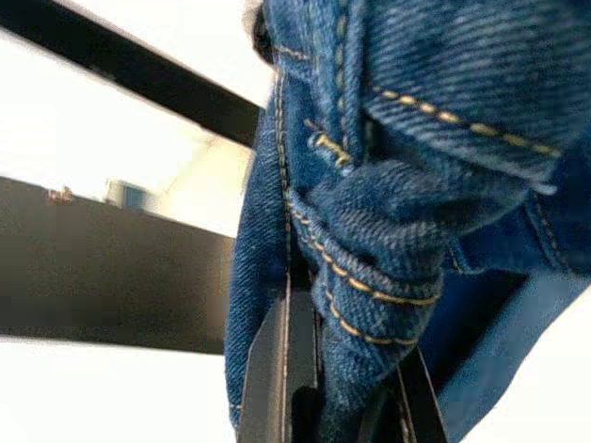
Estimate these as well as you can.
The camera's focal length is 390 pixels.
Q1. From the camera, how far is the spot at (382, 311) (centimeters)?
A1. Approximately 6 cm.

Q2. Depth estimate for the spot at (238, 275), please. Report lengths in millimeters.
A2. Roughly 100 mm from the viewpoint.

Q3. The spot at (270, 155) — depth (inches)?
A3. Approximately 4 in.

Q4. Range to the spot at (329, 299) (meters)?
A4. Somewhere near 0.07 m.

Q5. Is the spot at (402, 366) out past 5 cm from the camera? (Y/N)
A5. Y.

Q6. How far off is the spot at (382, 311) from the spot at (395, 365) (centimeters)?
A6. Just about 1 cm.

